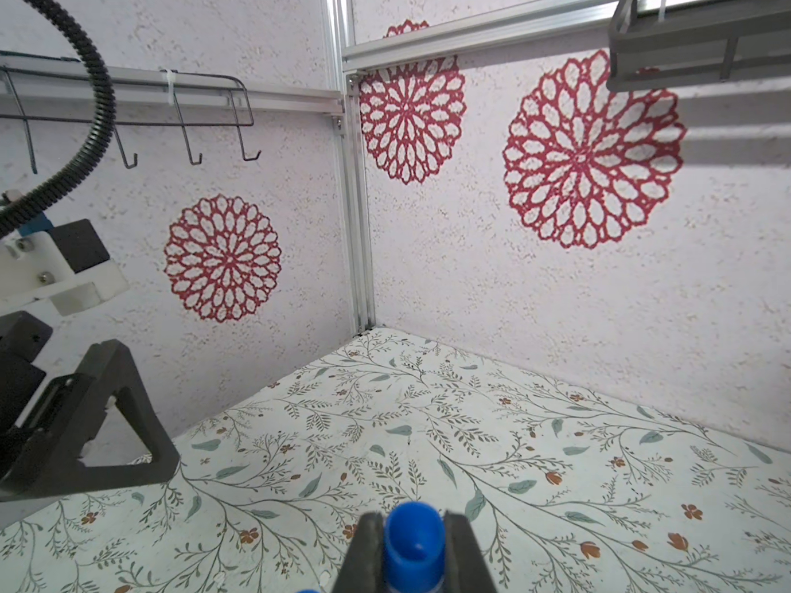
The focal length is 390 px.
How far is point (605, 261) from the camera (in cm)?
49.5
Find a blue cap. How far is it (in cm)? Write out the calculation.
Location: (414, 551)
Edges: (384, 549), (444, 549)
Size in pixels = 444 - 384 = 60 px
Real size ≈ 1.2 cm
Depth = focal length * real size / size in pixels = 390 * 1.2 / 60 = 7.8 cm
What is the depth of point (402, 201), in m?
0.657
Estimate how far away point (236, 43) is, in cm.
50.3
